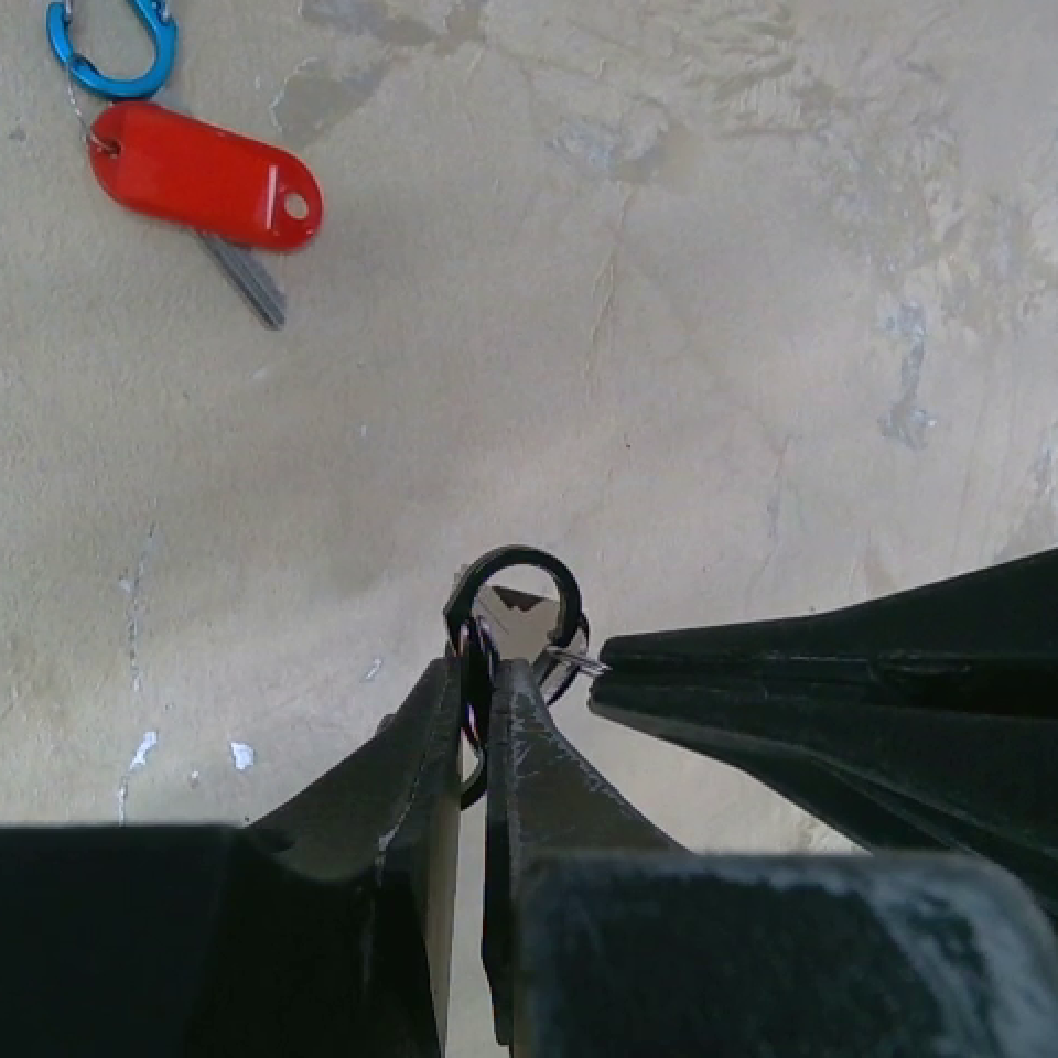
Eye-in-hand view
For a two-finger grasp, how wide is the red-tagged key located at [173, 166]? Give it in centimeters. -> I'd estimate 2.1 cm.
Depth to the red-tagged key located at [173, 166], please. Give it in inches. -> That's 6.9 in.
